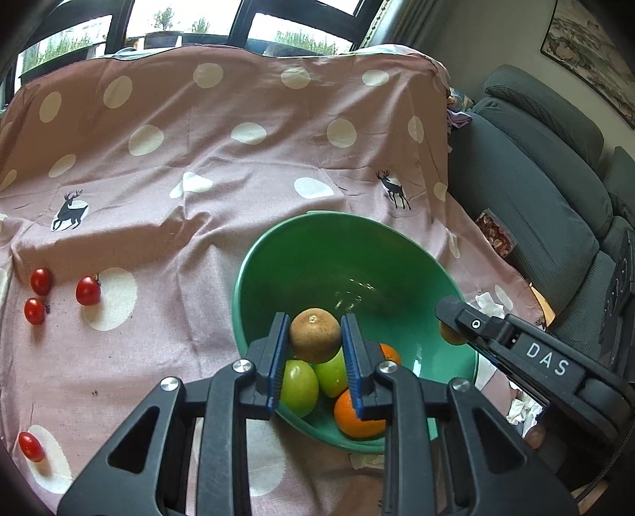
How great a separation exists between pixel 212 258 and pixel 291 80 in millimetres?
456

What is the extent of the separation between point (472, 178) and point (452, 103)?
0.836ft

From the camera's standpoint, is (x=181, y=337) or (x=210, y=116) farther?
(x=210, y=116)

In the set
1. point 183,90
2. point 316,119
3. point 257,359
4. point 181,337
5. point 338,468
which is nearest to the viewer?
point 257,359

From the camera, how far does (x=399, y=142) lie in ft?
1.575

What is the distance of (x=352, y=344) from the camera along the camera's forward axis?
95 mm

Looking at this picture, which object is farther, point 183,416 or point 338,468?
point 338,468

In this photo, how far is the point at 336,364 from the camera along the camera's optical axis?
0.172 m

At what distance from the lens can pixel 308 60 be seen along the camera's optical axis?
0.438m

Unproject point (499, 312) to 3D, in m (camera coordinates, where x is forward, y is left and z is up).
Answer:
(0.314, -0.299, -0.087)

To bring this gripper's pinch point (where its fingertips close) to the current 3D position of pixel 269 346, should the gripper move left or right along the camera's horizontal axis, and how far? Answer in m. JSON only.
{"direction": "left", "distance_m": 0.019}

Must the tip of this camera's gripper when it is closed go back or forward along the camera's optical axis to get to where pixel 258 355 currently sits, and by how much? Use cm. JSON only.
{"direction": "back", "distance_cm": 4.3}

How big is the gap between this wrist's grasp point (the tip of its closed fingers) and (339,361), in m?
0.063

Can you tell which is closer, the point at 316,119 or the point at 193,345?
the point at 193,345

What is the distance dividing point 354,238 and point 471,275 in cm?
33.1

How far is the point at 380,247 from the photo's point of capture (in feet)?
0.796

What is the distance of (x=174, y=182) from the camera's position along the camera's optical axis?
0.293 metres

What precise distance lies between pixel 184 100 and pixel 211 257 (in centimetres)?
36.7

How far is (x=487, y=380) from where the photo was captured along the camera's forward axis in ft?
0.786

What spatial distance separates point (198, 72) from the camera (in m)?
0.339

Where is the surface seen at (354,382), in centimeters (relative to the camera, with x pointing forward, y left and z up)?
(7.8, -1.3, -4.4)

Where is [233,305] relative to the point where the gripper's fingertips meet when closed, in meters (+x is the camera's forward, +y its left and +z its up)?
(0.001, 0.049, 0.009)

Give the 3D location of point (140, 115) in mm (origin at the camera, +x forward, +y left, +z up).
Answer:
(302, 333, 270)

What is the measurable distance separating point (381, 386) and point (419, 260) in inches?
7.28

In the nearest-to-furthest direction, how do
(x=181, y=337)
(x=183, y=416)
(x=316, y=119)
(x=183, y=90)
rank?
(x=183, y=416)
(x=181, y=337)
(x=183, y=90)
(x=316, y=119)

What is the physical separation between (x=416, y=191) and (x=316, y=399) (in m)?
0.480

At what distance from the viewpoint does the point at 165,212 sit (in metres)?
0.218
